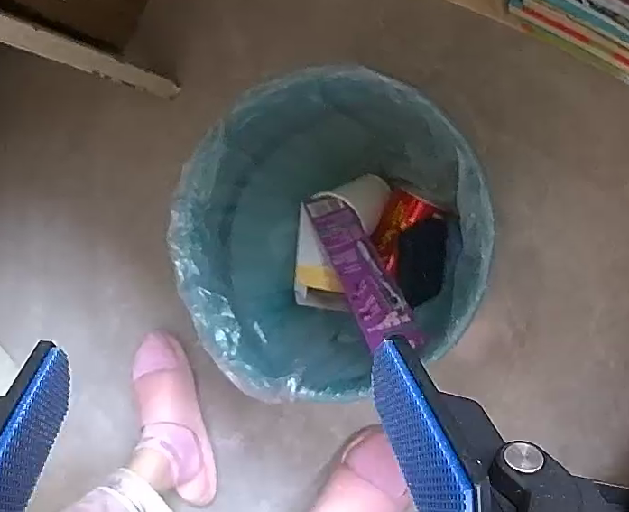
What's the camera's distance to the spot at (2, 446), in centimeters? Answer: 7.5 cm
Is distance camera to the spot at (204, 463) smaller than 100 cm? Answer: yes
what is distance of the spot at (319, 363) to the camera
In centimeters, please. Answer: 42.5 cm
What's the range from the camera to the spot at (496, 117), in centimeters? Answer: 60.5 cm
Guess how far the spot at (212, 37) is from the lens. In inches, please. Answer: 29.2 in
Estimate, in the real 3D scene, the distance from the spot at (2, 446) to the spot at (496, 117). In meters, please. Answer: 0.620 m
